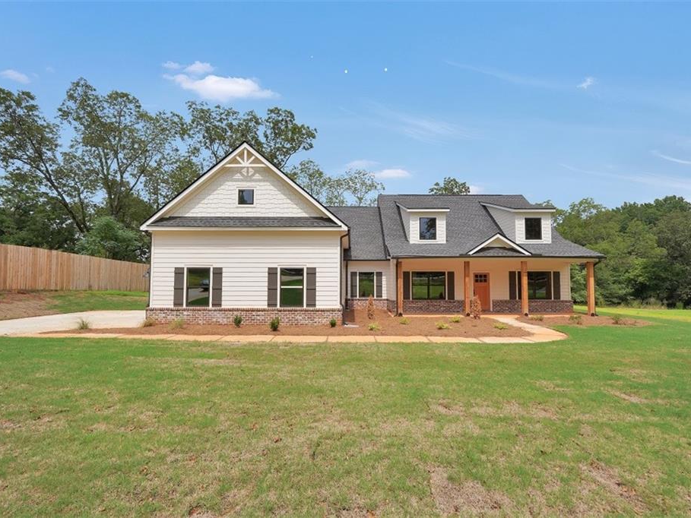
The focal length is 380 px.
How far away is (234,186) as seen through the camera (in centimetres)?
1592

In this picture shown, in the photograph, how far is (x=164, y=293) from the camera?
15.1 metres

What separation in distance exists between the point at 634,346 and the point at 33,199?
52572 millimetres

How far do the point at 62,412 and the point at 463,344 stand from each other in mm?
9081

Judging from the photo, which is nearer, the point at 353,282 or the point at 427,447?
the point at 427,447

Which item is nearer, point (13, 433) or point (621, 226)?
point (13, 433)

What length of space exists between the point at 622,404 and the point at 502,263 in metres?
16.7

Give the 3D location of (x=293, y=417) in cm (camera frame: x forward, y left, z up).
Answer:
(497, 69, -209)

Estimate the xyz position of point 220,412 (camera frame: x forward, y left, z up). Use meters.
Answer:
(5.14, 1.71, -2.09)

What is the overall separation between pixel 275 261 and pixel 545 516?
13050mm

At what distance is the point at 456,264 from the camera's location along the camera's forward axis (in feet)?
70.6

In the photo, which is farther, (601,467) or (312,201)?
(312,201)

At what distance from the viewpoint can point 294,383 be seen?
654cm

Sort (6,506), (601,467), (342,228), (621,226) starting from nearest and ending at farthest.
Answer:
(6,506), (601,467), (342,228), (621,226)

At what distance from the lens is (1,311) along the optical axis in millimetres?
17084

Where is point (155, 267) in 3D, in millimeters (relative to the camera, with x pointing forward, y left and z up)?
(15166, 7610, -351)

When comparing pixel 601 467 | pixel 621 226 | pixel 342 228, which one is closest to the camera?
pixel 601 467

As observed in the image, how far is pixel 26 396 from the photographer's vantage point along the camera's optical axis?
18.6 ft

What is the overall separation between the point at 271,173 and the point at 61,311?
567 inches

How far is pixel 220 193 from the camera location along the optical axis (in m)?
15.9

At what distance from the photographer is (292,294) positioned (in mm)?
15045

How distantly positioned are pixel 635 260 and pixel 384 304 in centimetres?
3682

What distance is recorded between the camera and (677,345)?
1075cm
